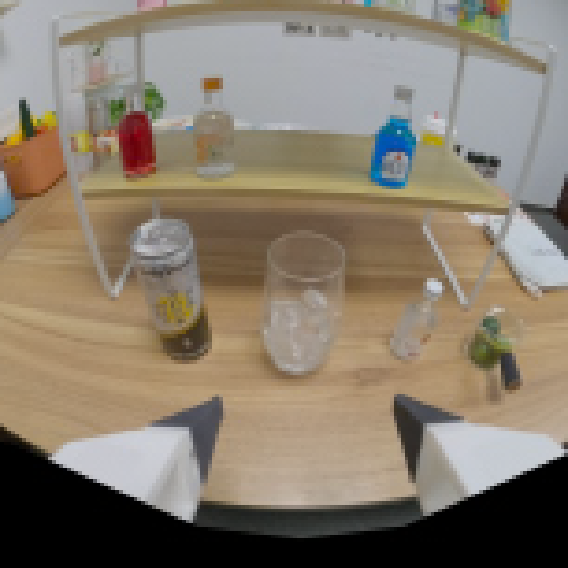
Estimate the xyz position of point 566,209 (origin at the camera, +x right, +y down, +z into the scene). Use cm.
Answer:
(252.2, -57.9, 200.8)

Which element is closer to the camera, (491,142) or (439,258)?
(439,258)

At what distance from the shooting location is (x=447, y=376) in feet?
1.042

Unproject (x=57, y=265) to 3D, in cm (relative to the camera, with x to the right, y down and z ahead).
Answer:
(-36.8, -1.8, 43.1)

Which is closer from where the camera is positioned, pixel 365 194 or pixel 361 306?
pixel 365 194

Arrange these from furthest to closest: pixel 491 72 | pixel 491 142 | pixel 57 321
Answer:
pixel 491 142 > pixel 491 72 > pixel 57 321

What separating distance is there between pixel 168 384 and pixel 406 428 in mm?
261

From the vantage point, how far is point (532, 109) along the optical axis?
164.8 centimetres

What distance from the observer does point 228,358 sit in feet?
1.106

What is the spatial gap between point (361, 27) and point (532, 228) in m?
0.548

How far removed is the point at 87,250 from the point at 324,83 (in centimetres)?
182.2

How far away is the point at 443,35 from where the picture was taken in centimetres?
18.8

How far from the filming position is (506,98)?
1.635 meters

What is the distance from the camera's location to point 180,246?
244 millimetres

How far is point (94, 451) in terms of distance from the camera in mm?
74

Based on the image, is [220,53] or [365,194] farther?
[220,53]

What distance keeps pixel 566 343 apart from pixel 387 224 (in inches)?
14.63

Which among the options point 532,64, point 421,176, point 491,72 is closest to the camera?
point 532,64

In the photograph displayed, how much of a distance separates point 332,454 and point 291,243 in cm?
19.3

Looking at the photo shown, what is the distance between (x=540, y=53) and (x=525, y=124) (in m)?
0.642

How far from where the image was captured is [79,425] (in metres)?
0.254

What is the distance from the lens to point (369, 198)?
0.944 feet

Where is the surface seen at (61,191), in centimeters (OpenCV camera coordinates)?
(-54.3, -20.4, 62.3)
